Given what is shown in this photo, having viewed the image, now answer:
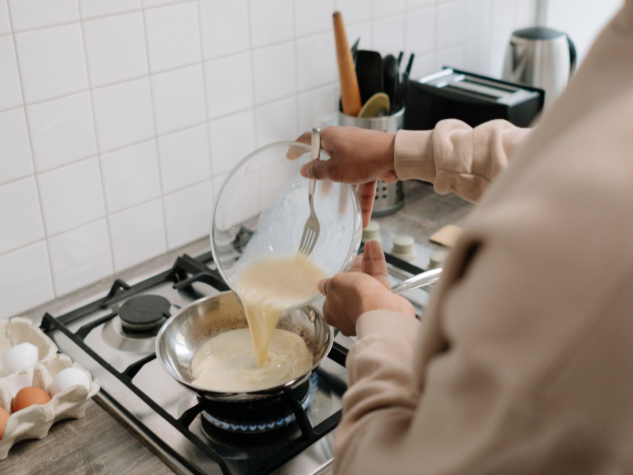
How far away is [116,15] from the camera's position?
3.86ft

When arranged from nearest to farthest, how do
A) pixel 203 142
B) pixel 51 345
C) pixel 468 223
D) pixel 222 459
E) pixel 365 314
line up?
pixel 468 223, pixel 365 314, pixel 222 459, pixel 51 345, pixel 203 142

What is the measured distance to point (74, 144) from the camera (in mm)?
1197

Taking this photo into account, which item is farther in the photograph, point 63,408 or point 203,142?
point 203,142

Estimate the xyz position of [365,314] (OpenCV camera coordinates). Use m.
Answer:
(0.05, 0.07, 0.70)

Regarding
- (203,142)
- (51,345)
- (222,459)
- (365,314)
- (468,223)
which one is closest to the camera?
(468,223)

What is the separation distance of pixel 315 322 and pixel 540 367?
70 cm

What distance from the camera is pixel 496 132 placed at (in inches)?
37.1

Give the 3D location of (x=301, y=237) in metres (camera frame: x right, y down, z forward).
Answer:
(-0.02, 0.00, 0.94)

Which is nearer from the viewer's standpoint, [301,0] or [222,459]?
[222,459]

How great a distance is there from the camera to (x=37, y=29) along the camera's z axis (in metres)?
1.09

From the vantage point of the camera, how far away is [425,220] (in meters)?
1.54

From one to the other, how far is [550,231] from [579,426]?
0.13m

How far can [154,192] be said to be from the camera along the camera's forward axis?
134 cm

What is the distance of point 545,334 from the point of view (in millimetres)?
406

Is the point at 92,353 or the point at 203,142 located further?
the point at 203,142

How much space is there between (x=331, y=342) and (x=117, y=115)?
56 cm

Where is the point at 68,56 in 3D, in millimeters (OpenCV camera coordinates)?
(-397, -290, 1142)

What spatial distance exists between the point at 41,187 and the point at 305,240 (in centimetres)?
51

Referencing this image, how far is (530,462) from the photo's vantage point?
0.45 metres

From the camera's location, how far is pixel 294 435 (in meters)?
0.96

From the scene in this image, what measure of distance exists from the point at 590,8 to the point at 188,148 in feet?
4.37

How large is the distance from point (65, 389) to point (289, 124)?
772mm
